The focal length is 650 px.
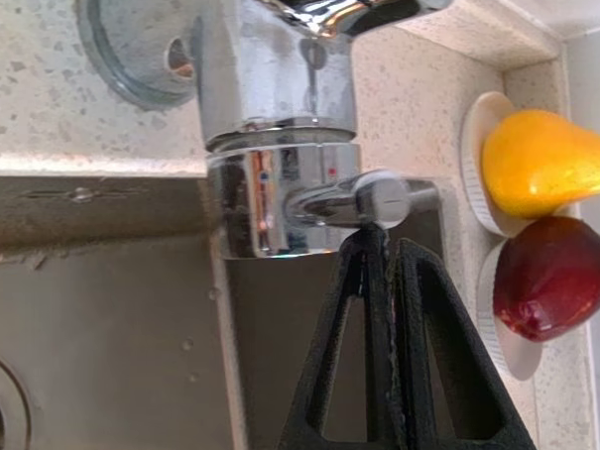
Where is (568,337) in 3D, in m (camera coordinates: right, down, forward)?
(0.212, 0.088, 0.492)

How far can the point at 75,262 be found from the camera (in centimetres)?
44.0

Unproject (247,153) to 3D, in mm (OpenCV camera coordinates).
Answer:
(-14, -20, 182)

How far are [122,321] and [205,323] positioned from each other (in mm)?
79

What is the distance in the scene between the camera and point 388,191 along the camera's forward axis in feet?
0.496

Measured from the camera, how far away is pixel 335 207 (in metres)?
0.172

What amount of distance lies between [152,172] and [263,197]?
0.072m

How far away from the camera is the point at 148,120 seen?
0.761 feet

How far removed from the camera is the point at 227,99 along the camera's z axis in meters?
0.184

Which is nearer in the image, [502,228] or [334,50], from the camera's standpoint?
[334,50]

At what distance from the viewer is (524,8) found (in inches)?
16.51

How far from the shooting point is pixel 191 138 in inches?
9.81

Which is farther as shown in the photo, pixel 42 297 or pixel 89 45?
pixel 42 297

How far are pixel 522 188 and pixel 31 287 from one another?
329 millimetres

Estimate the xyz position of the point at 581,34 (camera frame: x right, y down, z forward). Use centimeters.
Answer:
(21.5, -14.4, 49.1)

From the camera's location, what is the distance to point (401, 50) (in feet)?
1.335

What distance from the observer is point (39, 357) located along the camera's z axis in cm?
40.9

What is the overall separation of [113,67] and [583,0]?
32.8 cm

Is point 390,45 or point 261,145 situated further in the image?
point 390,45

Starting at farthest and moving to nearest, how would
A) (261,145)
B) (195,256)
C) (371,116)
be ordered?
(195,256)
(371,116)
(261,145)

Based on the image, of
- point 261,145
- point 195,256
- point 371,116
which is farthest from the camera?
point 195,256

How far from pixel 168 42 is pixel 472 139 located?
0.936 feet

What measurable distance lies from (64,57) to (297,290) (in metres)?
0.308
